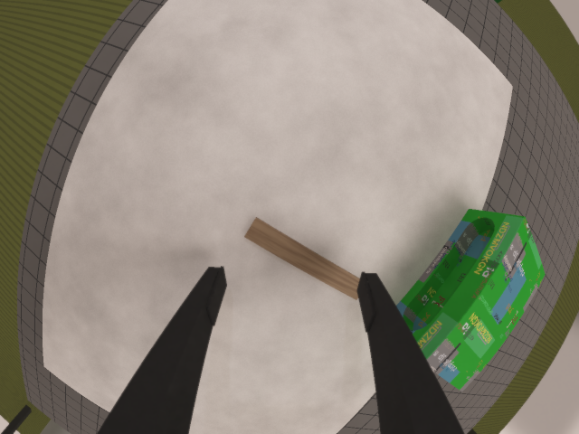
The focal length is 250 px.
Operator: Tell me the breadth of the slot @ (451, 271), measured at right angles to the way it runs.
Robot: approximately 31 millimeters
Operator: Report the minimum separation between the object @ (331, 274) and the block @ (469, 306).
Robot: approximately 35 millimeters
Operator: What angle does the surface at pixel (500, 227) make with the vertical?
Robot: approximately 0 degrees
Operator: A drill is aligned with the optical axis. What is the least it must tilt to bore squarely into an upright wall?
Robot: approximately 81 degrees
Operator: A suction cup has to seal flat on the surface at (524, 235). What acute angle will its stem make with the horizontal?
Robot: approximately 90 degrees
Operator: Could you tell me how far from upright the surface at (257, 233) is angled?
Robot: approximately 90 degrees
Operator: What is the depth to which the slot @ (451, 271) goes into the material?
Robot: approximately 16 millimeters
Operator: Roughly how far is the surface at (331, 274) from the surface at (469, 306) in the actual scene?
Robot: approximately 97 millimeters
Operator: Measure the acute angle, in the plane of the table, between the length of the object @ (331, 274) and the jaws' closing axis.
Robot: approximately 30 degrees
